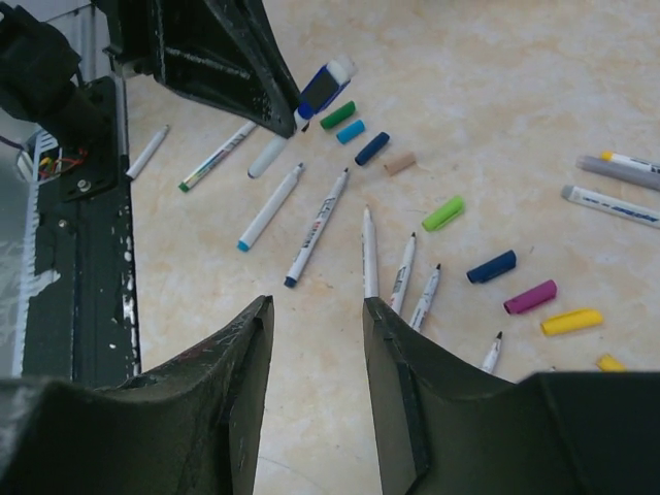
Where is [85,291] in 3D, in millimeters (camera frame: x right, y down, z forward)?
(-252, 42, 412)

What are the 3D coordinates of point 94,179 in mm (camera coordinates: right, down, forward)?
(-276, -83, 470)

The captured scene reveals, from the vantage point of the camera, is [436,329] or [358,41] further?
[358,41]

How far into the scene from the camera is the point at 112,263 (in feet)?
1.386

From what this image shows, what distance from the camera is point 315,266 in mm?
374

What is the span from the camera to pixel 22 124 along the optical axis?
557mm

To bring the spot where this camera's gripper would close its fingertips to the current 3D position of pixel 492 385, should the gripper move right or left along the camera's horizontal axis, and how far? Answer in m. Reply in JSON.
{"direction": "right", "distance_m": 0.033}

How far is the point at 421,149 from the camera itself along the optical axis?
407 millimetres

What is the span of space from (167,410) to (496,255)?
0.339m

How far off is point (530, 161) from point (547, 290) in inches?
5.19

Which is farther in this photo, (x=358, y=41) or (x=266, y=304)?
(x=358, y=41)

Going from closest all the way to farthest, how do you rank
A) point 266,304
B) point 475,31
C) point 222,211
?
1. point 266,304
2. point 222,211
3. point 475,31

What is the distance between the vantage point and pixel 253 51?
0.664ft

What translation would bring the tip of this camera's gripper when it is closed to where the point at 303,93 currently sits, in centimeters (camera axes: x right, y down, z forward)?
(-0.9, -10.0, 5.4)

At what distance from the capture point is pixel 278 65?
21.3 centimetres

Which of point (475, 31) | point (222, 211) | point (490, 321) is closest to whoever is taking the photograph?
point (490, 321)

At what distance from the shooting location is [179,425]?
5.1 cm

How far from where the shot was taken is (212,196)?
0.436m

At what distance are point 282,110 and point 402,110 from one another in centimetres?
25.3

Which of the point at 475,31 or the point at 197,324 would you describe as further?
the point at 475,31

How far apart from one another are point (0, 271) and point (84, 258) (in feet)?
0.338

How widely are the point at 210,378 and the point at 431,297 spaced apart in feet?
0.920

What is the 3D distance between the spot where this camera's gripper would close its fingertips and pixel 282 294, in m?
0.224

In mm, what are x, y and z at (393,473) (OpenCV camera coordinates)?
(14, 50, 91)

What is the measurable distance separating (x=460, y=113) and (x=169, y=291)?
1.129 ft

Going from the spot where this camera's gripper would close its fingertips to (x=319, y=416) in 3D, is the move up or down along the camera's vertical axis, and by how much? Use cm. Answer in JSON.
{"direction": "down", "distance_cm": 11.0}

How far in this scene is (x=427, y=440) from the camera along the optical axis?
0.064 m
